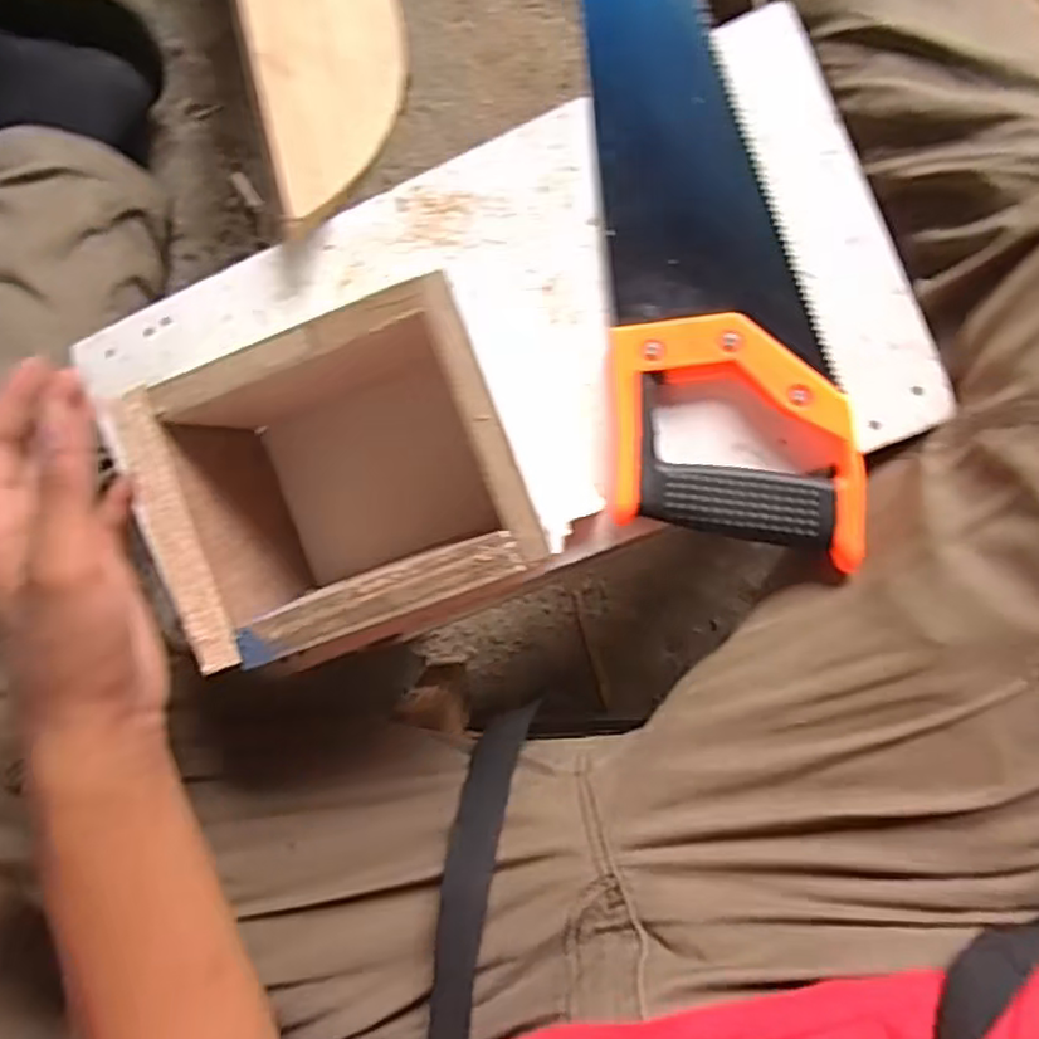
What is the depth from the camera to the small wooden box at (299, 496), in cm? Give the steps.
Edge pixels: (149, 556), (498, 420)
Physical size parallel to the image plane ≈ 17.4 cm
Size in the image = sqrt((498 - 149)^2 + (556 - 420)^2) = 375 px
Focal length ≈ 840 px
Distance from the camera = focal length * physical size / size in the image = 840 * 17.4 / 375 = 39.0 cm
